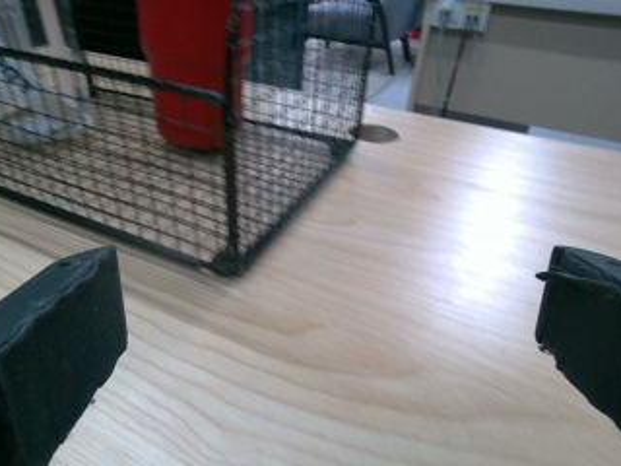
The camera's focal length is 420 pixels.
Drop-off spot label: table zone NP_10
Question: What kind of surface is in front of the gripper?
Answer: A light wood-grain tabletop

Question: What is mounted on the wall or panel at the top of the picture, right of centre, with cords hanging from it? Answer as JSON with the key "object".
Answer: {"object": "power outlet"}

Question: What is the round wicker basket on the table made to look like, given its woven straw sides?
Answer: The basket isn't round or wicker; it is a black wire mesh basket with straight edges and corners.

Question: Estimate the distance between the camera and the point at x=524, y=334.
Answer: About 21.0 centimeters.

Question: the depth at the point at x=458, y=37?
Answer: Estimated at 140.1 centimeters.

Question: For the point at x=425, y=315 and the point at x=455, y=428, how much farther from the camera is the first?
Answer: My estimate is 5.0 centimeters.

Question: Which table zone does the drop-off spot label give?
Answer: NP_10

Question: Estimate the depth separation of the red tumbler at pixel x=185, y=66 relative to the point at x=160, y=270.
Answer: Roughly 6.4 centimeters.

